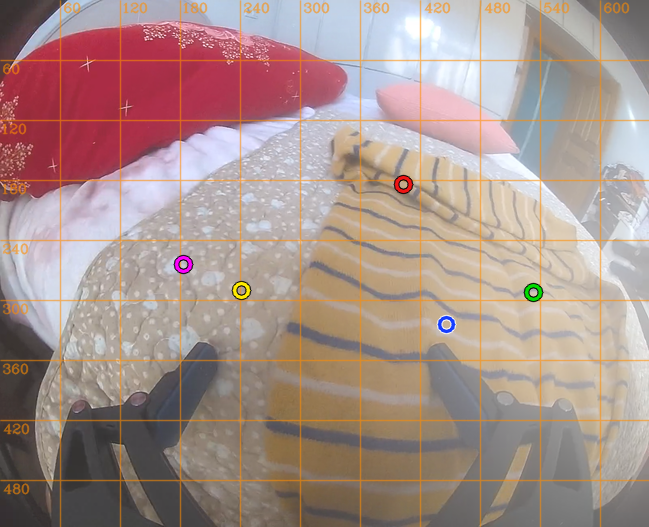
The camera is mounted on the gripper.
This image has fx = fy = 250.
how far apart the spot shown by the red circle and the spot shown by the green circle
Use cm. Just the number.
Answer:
15.3
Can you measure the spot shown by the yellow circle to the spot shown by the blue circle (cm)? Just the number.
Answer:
11.2
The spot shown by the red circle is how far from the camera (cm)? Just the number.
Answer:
21.9
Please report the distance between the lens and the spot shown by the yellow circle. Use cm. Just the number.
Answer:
12.5
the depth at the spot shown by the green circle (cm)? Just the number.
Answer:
14.3
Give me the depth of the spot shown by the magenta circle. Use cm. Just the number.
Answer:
13.1
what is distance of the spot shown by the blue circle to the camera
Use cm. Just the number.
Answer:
12.1
